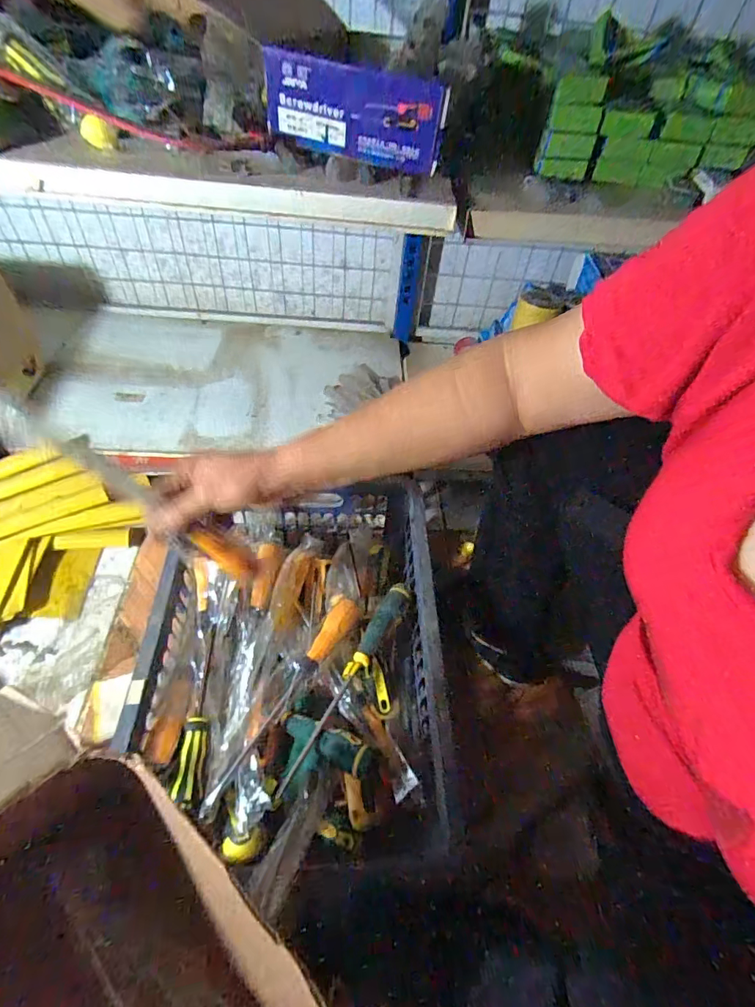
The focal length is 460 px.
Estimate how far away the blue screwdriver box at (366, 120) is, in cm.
43.6
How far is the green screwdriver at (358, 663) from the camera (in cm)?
49.9
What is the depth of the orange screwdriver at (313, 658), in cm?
48.5
